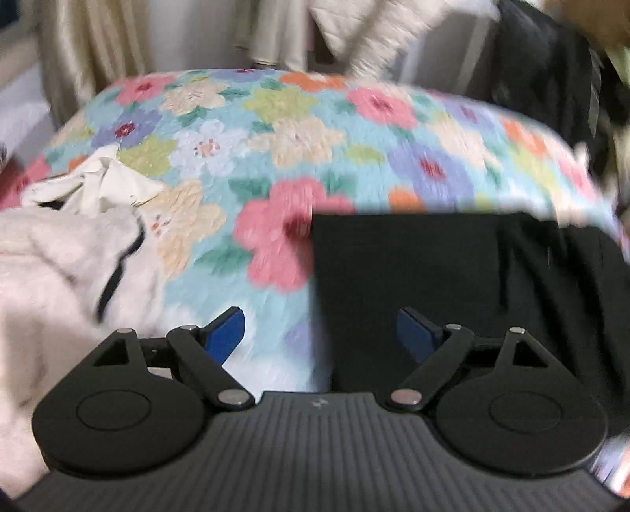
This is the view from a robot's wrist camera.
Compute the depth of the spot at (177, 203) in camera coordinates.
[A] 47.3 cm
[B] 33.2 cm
B

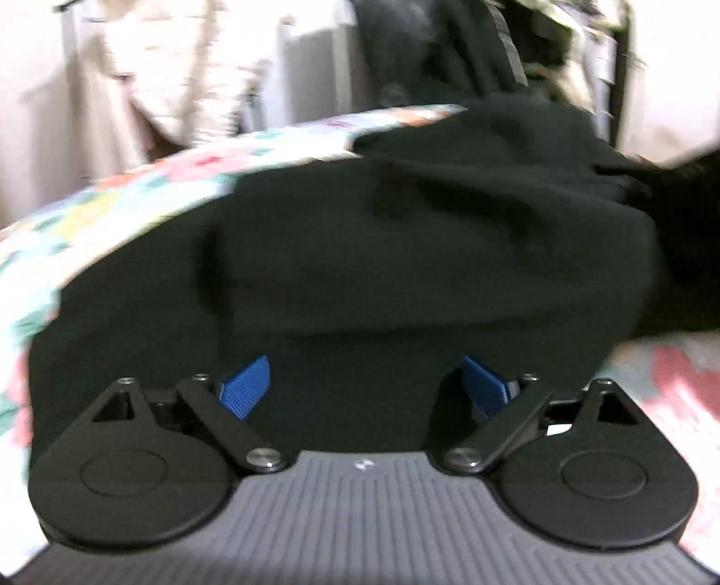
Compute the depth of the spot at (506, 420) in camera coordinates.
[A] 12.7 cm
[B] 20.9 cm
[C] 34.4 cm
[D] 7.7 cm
D

